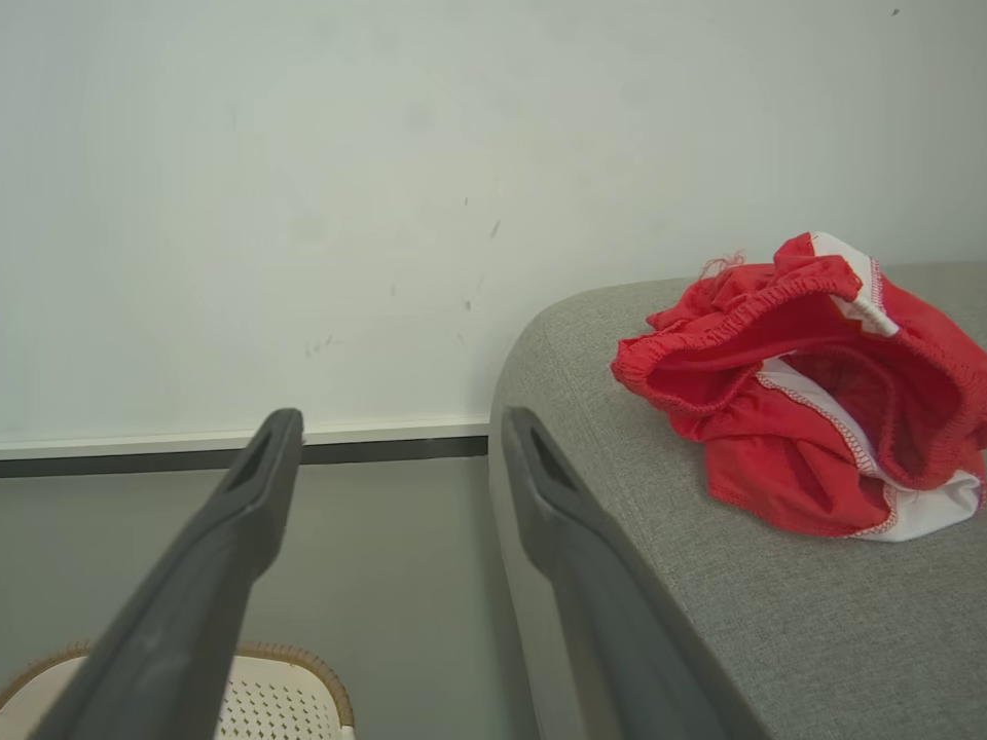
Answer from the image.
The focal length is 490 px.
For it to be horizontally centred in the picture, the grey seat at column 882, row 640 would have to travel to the left.
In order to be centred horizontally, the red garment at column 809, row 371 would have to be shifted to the left.
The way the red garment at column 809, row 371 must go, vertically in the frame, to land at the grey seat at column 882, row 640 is down.
